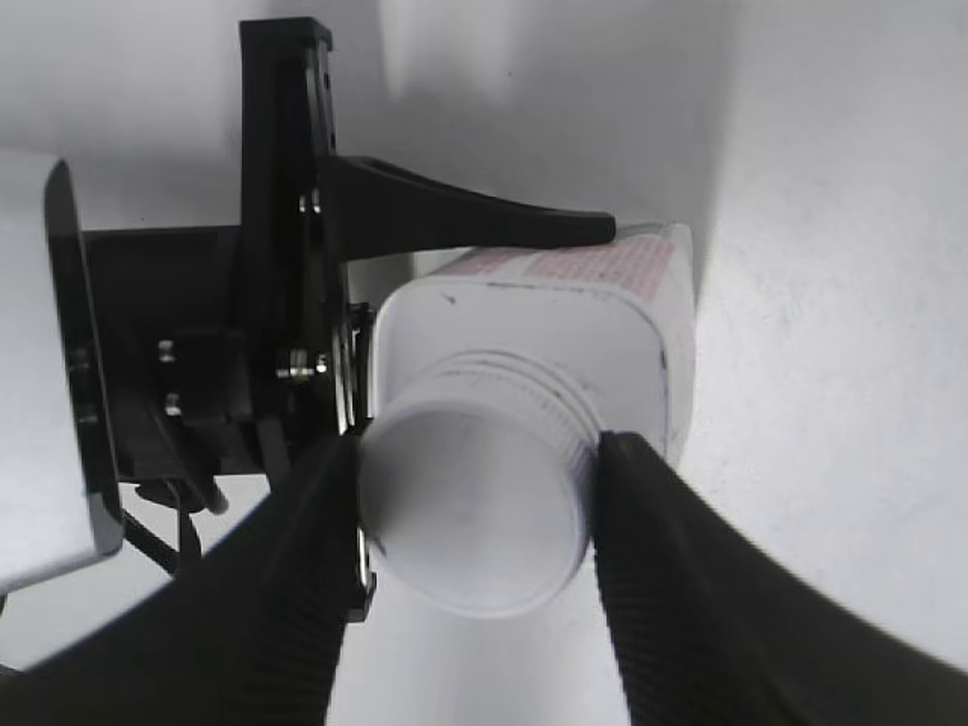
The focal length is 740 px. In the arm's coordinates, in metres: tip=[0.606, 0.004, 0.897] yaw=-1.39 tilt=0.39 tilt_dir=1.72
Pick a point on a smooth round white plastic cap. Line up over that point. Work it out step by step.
Smooth round white plastic cap: pixel (472, 516)
Going straight down, the gripper lands at: (480, 491)
Error right in the image: about 0.001 m
Error up in the image: about -0.002 m
Image right, in the arm's axes = (cos(yaw), sin(yaw)) = (cos(-1.39), sin(-1.39)) = (0.180, -0.984)
Image up, in the arm's axes = (-sin(yaw), cos(yaw)) = (0.984, 0.180)
Move = error right * image right + error up * image up = 0.001 * (0.180, -0.984) + (-0.002) * (0.984, 0.180) = (-0.002, -0.001) m
Goal = tip + move = (0.606, 0.004) + (-0.002, -0.001) = (0.604, 0.003) m
Distance to move = sqrt((-0.002)^2 + (-0.001)^2) = 0.002 m
Lined up to begin with (within 0.02 m)? 0.002 < 0.02, so yes
